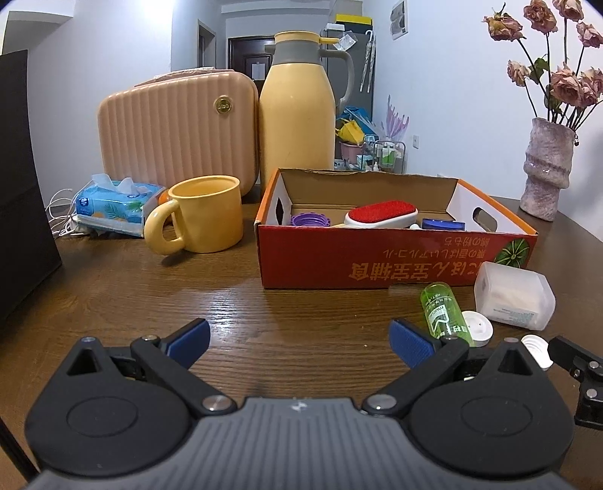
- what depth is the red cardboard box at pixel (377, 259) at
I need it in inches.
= 10.3
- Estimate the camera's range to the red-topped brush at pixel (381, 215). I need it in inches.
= 14.7
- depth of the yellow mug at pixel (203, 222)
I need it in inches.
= 12.6
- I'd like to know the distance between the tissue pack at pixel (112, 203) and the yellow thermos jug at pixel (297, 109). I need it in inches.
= 12.8
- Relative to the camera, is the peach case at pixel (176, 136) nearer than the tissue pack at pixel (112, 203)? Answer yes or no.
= no
